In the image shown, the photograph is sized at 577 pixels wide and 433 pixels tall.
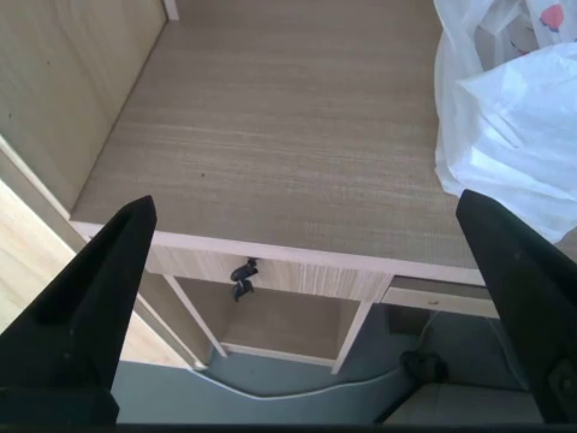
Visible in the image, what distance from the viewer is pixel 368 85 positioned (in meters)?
0.466

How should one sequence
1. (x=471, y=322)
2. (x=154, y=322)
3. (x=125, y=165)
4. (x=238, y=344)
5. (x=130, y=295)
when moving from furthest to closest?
(x=471, y=322) → (x=238, y=344) → (x=154, y=322) → (x=125, y=165) → (x=130, y=295)

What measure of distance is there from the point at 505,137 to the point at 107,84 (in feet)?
1.262

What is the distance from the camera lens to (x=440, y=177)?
1.259 ft

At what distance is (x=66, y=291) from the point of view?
0.085 metres

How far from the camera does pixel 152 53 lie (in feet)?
1.628

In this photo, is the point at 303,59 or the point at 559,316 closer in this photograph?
the point at 559,316

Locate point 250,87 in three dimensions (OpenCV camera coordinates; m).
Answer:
(-0.046, -0.153, 0.463)

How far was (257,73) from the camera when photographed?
0.476 metres

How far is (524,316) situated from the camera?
0.096m

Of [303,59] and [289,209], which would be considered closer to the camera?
[289,209]

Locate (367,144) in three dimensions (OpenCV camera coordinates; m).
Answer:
(0.082, -0.075, 0.417)

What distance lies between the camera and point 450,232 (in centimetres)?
36.5

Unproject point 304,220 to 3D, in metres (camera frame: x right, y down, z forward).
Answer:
(0.014, 0.004, 0.369)

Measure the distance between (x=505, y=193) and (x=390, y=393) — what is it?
0.758m

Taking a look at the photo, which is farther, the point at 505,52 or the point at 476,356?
the point at 476,356

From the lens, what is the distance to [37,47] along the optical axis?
0.310 metres

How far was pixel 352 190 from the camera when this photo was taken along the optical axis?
38.7 cm

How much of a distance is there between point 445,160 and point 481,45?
0.224 metres

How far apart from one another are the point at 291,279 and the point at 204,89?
0.245m

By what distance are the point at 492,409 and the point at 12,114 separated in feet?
3.482

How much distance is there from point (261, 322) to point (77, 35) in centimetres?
70.8

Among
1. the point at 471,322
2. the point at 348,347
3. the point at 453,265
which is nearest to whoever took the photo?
the point at 453,265
